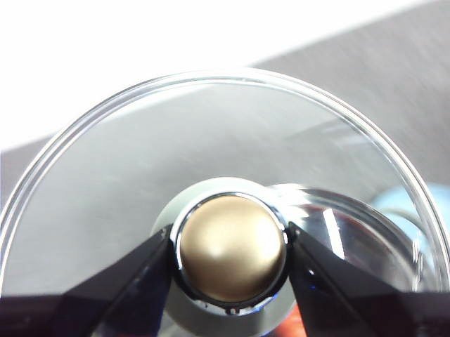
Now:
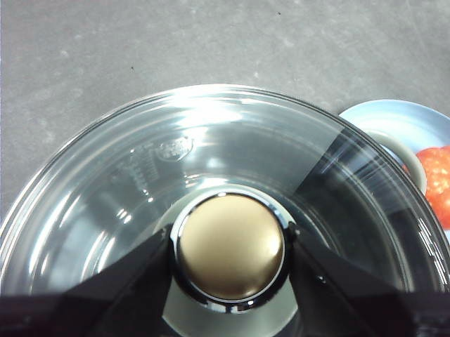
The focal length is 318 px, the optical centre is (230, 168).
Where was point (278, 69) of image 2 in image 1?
[342, 168]
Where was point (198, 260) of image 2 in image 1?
moved
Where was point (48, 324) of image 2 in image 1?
on the gripper
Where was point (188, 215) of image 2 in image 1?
moved
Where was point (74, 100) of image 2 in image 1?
hidden
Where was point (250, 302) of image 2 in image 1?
moved
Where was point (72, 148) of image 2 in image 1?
hidden
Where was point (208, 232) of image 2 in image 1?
moved
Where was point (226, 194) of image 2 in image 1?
moved
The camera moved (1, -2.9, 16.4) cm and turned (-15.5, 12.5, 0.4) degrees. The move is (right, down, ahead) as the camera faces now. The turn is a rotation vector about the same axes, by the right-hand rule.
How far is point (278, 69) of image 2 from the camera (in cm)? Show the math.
Same point in image 1: (342, 168)
Lens distortion: small
Corrected for the turn = (342, 168) rotated by (15.5, -12.5, -0.4) degrees = (270, 81)
Disparity in y = 81 - 69 = 12 px
Pixels from centre = 81 - 168 = -87 px
Depth = (focal length * move down - pixels from centre * move ahead) / disparity = (318 * (-2.9) - (-87) * 16.4) / 12 = (-922.2 - (-1426.8)) / 12 = 504.6 / 12 = 42.1 cm
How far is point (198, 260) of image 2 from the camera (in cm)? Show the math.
Same point in image 1: it moved, so can't triangulate
Depth ≈ 11.3 cm
